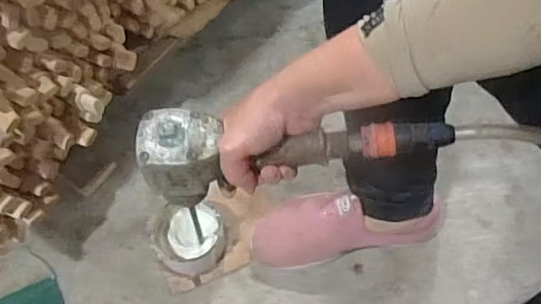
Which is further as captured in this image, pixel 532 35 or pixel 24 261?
pixel 24 261

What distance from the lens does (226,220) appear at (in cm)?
69.5

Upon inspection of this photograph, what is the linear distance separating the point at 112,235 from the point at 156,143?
0.31 m

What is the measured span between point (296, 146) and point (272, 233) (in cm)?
23.7

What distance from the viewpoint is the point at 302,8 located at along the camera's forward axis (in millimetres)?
887

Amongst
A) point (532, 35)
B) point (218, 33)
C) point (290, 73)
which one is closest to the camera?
point (532, 35)

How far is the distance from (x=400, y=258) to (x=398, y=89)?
35.6 cm

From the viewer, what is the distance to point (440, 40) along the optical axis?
1.126 ft

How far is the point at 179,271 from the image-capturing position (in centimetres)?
66.1

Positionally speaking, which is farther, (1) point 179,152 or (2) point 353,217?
(2) point 353,217

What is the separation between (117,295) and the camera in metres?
0.65

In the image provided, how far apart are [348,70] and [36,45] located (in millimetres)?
320

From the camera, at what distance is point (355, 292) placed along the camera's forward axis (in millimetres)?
658

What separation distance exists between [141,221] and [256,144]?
0.34m

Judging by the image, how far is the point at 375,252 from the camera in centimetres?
68.0

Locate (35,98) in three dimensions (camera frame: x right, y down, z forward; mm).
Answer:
(-229, -52, 523)

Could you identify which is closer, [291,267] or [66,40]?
[66,40]

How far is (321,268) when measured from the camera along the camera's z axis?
0.67 meters

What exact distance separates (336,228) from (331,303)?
0.10 meters

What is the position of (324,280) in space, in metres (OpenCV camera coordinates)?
(0.067, 0.160, 0.665)

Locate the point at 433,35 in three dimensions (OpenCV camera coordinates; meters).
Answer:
(0.104, -0.075, 0.344)

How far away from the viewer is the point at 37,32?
519 millimetres

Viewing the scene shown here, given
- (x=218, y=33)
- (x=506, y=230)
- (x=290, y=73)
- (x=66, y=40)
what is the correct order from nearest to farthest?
1. (x=290, y=73)
2. (x=66, y=40)
3. (x=506, y=230)
4. (x=218, y=33)
